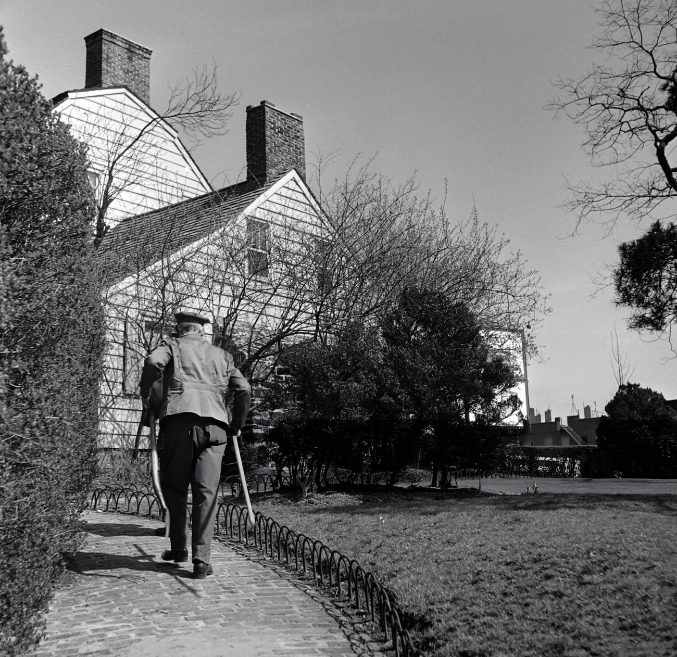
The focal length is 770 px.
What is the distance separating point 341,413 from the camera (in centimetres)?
1299

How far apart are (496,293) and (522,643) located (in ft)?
48.9

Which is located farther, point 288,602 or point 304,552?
point 304,552

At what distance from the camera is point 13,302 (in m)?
3.73

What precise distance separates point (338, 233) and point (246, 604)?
11698 mm

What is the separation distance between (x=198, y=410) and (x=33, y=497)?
2.58 metres

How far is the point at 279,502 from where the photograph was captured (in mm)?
12391

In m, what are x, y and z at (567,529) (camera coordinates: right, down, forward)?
(2.29, 2.00, 7.67)

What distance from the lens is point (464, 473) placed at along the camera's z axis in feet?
63.7

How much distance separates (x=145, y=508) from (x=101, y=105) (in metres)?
12.8

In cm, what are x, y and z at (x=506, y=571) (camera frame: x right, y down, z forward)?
(142, 205, 646)

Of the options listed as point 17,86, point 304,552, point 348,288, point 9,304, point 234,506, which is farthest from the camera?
point 348,288

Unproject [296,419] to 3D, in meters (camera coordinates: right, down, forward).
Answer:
(-0.71, 1.53, 12.91)

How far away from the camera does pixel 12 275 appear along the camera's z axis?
11.6 feet

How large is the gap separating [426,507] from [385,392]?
351 centimetres

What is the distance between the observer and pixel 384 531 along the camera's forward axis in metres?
8.84

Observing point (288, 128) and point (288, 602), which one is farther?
point (288, 128)

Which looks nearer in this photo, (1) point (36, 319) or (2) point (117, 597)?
(1) point (36, 319)

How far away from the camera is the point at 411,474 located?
17.8m

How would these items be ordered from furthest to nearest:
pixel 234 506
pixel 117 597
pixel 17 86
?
pixel 234 506 → pixel 117 597 → pixel 17 86

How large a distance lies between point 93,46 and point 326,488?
50.9ft

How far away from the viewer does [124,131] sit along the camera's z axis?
16.0 m

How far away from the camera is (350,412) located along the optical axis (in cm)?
1295
